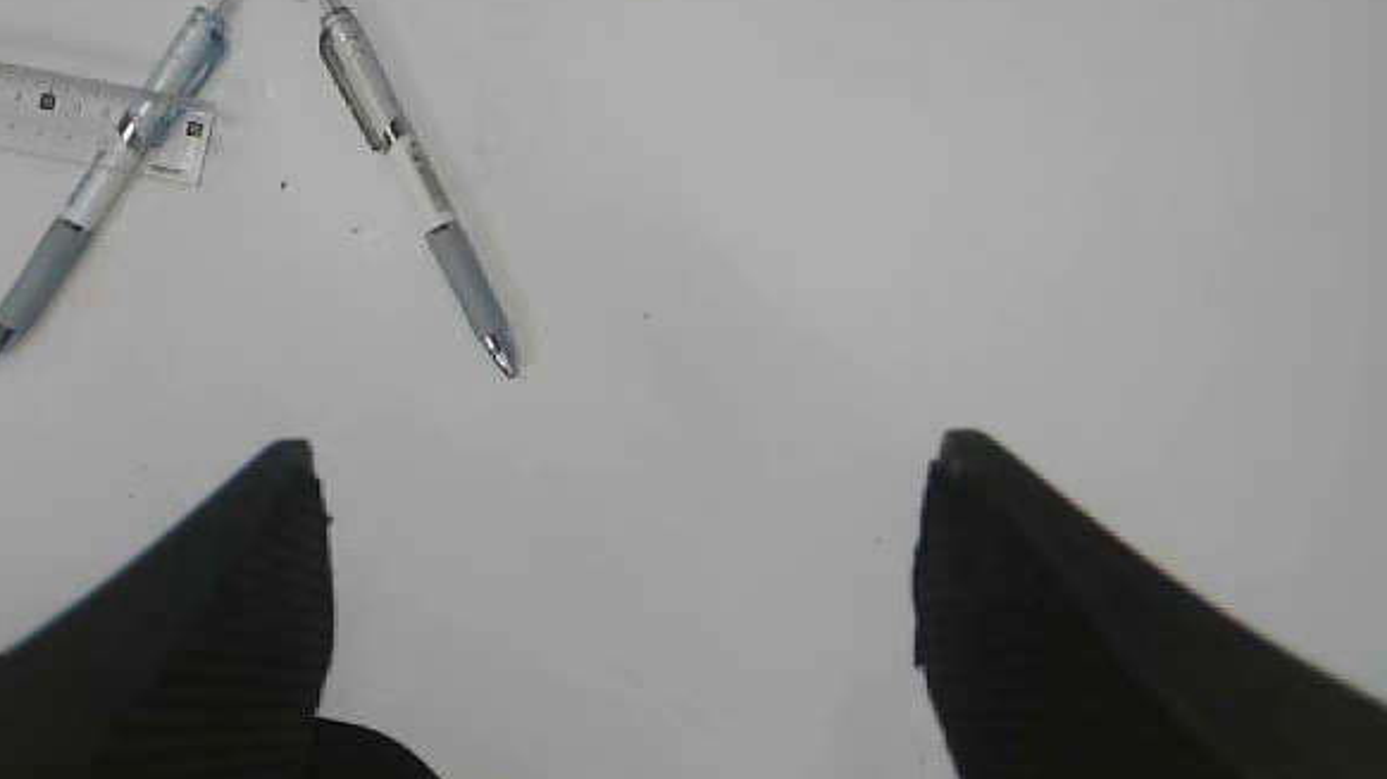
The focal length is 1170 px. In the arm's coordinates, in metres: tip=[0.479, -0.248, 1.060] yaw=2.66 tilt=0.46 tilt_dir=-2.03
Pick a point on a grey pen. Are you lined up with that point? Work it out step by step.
Grey pen: pixel (346, 53)
Going straight down, the gripper lands at: (612, 327)
Offset right in the image ≈ -0.090 m
Offset up in the image ≈ 0.094 m
Image right, in the arm's axes = (cos(yaw), sin(yaw)) = (cos(2.66), sin(2.66)) = (-0.886, 0.463)
Image up, in the arm's axes = (-sin(yaw), cos(yaw)) = (-0.463, -0.886)
Move = offset right × image right + offset up × image up = -0.090 × (-0.886, 0.463) + 0.094 × (-0.463, -0.886) = (0.036, -0.125) m
Goal = tip + move = (0.479, -0.248) + (0.036, -0.125) = (0.515, -0.373) m
Distance to move = √(0.036² + (-0.125)²) = 0.130 m
Lined up (within 0.02 m)? 0.130 ≥ 0.02, so no
